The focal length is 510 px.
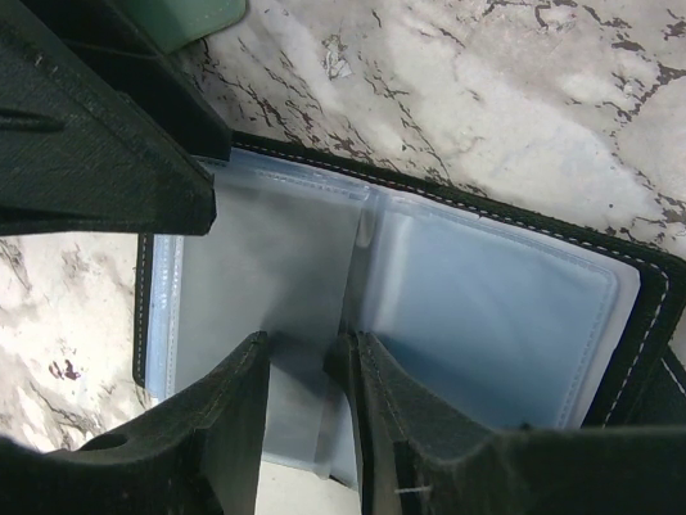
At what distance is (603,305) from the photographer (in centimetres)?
10.4

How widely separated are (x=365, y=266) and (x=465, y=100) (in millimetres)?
51

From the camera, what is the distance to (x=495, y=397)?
0.13m

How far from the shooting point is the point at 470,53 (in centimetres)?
12.5

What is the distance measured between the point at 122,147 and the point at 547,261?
0.303 ft

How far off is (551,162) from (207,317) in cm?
11.2

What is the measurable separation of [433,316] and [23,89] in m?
0.10

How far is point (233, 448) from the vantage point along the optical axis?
9.5 centimetres

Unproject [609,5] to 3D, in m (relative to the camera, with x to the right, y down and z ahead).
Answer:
(0.057, -0.054, 0.111)

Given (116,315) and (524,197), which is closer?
(524,197)

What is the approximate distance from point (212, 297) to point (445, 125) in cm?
8.8

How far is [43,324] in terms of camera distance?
227 mm

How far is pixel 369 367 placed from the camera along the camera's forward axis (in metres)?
0.11

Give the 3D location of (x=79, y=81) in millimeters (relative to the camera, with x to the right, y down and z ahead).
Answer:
(-48, -32, 92)

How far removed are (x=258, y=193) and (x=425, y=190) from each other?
0.05 m

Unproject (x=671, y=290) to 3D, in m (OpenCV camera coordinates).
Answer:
(0.064, 0.007, 0.099)

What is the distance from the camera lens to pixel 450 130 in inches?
5.14

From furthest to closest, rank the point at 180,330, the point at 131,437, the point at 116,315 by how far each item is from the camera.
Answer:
the point at 116,315 → the point at 180,330 → the point at 131,437

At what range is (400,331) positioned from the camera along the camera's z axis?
142mm

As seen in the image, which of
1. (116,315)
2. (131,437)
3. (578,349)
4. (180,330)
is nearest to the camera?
(131,437)

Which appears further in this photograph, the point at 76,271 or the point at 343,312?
the point at 76,271

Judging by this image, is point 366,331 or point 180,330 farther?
point 180,330

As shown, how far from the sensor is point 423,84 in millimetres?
131
